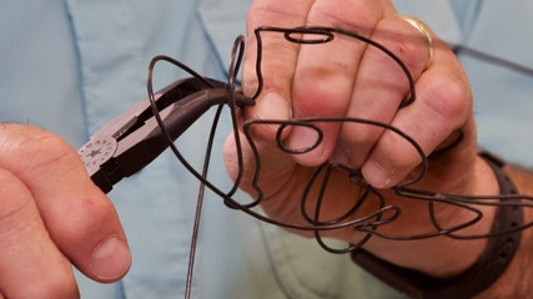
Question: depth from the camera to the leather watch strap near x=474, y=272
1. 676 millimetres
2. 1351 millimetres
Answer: 1

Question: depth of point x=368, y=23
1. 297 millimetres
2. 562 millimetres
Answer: 2

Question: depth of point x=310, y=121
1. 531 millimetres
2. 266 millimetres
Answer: 1

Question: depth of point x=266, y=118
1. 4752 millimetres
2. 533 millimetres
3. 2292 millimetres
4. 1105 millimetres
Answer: 2

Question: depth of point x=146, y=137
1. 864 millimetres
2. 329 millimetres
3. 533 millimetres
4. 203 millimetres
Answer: 3

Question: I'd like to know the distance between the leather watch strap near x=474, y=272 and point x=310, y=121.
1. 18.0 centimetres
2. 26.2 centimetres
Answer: 1

